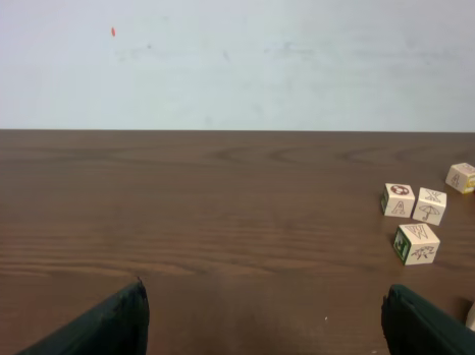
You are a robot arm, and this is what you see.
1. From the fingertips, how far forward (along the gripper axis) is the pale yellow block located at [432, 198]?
Around 26.4 centimeters to go.
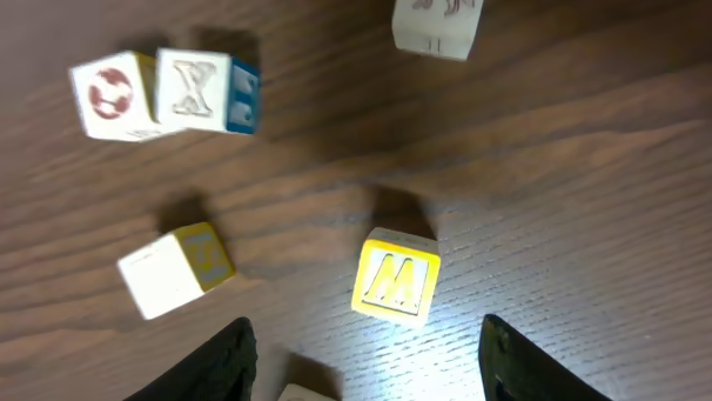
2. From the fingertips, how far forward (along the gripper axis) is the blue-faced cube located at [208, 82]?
Around 8.3 centimeters to go.
